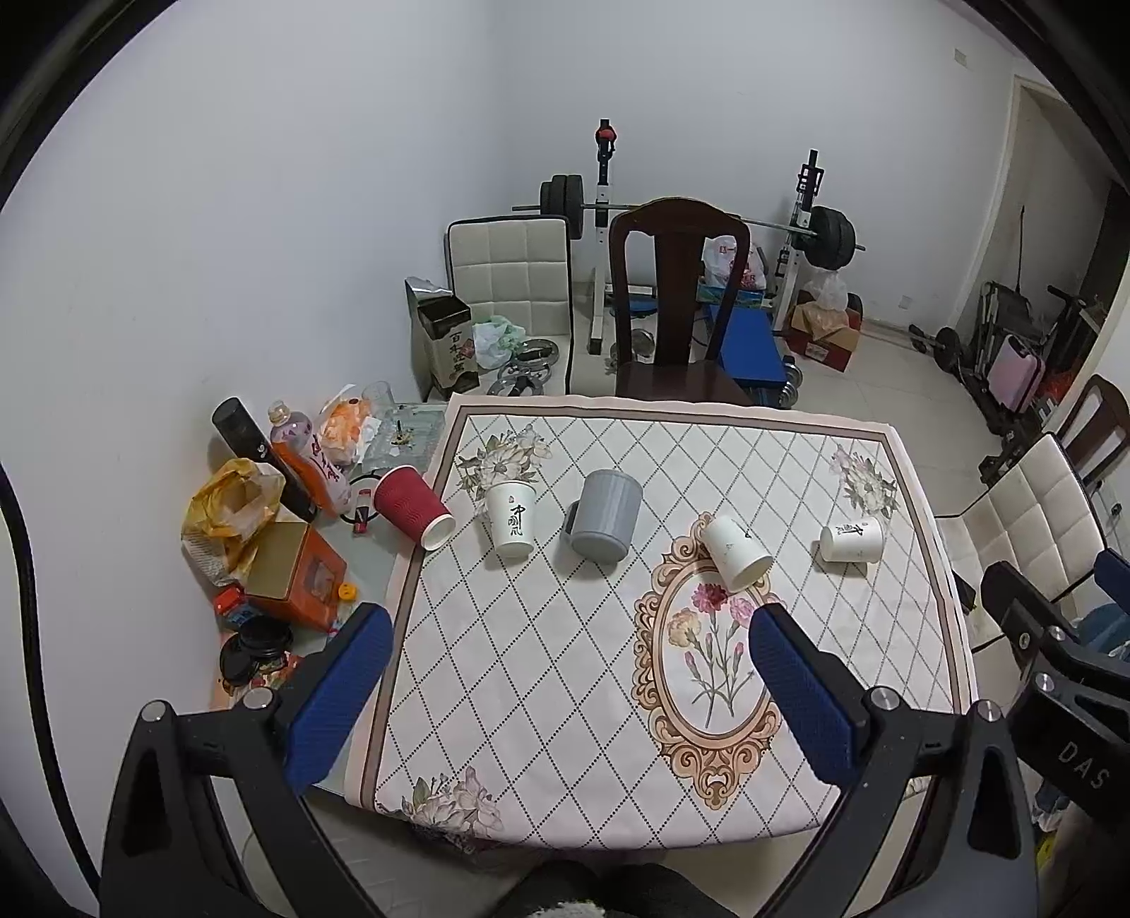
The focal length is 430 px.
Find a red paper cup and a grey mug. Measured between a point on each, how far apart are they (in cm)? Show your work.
Red paper cup: at (406, 501), depth ≈ 57.1 cm
Grey mug: at (598, 527), depth ≈ 53.4 cm
Offset across the image ≈ 26.3 cm
Depth offset = 57.1 − 53.4 = 3.7 cm
Total distance = √(offset across the image² + depth offset²) = √(26.3² + 3.7²) = 26.6 cm
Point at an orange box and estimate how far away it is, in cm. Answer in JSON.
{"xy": [296, 575], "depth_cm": 46.0}
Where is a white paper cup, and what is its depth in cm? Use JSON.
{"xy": [845, 543], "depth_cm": 52.6}
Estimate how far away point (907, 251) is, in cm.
178.0
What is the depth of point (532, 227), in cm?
120.0
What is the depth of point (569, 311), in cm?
137.7
